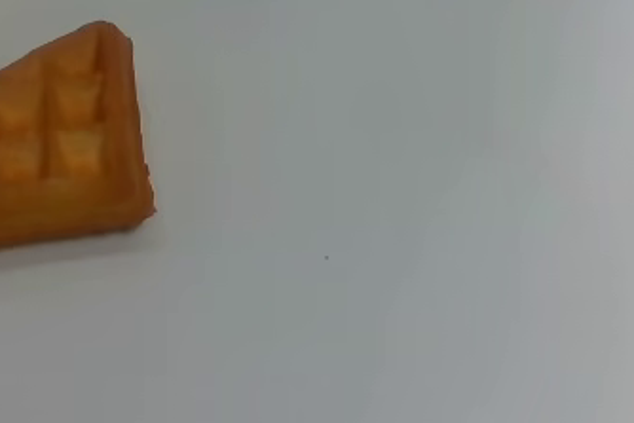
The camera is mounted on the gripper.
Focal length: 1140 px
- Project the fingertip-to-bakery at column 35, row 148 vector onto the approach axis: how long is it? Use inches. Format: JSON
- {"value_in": 10.8}
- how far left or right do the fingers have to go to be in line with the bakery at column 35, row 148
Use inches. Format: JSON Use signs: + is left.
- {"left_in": 4.1}
